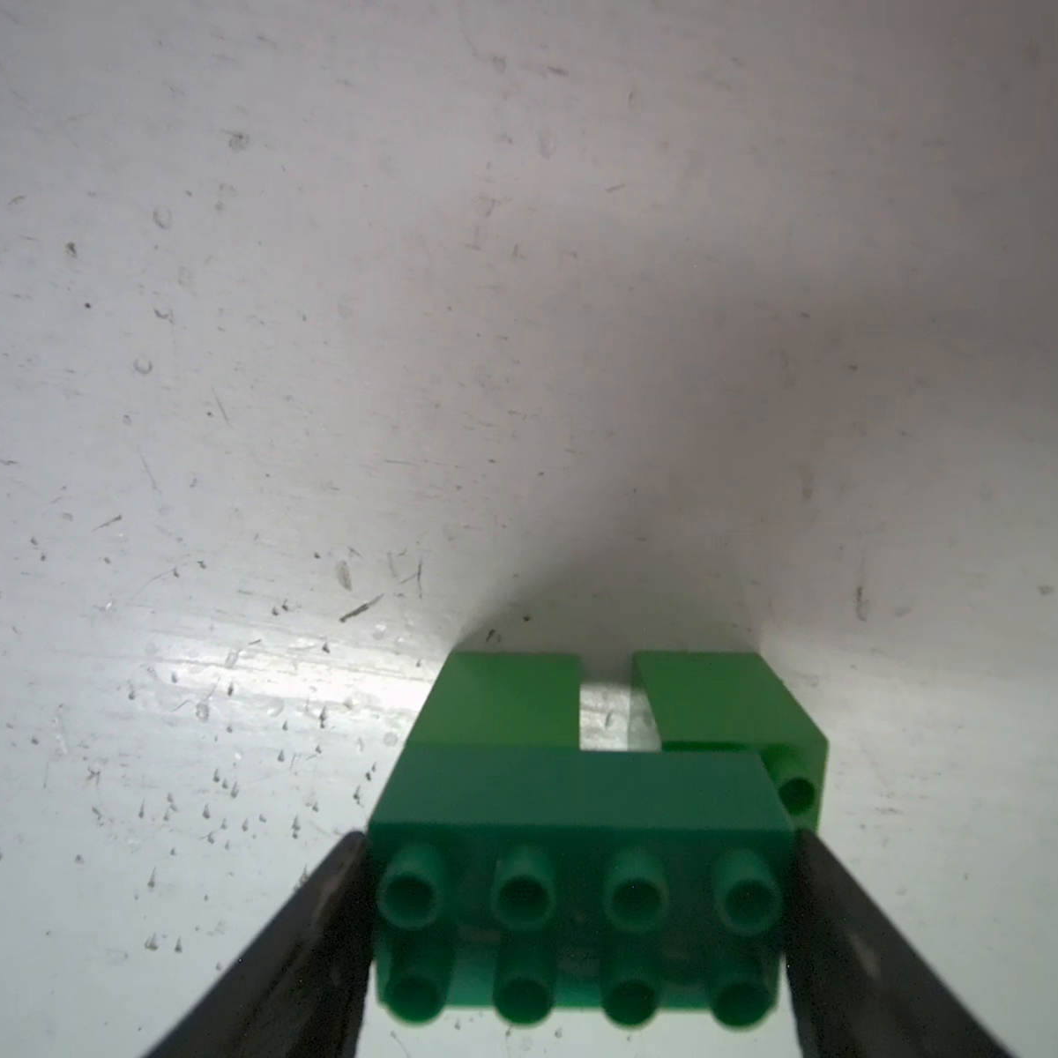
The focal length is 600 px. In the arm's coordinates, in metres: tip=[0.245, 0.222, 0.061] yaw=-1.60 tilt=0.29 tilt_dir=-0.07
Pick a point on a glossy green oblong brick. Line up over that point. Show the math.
Glossy green oblong brick: pixel (582, 796)
Going straight down, the gripper lands at: (583, 861)
Error right in the picture ≈ 0.000 m
Error up in the picture ≈ 0.014 m
Picture right, in the arm's axes = (cos(yaw), sin(yaw)) = (cos(-1.60), sin(-1.60)) = (-0.029, -1.000)
Picture up, in the arm's axes = (-sin(yaw), cos(yaw)) = (1.000, -0.029)
Move = error right · picture right + error up · picture up = 0.000 · (-0.029, -1.000) + 0.014 · (1.000, -0.029) = (0.014, 0.000) m
Target = tip + move = (0.245, 0.222) + (0.014, 0.000) = (0.259, 0.222) m
Length of the move = √(0.014² + 0.000²) = 0.014 m
Lined up already (within 0.02 m)? 0.014 < 0.02, so yes
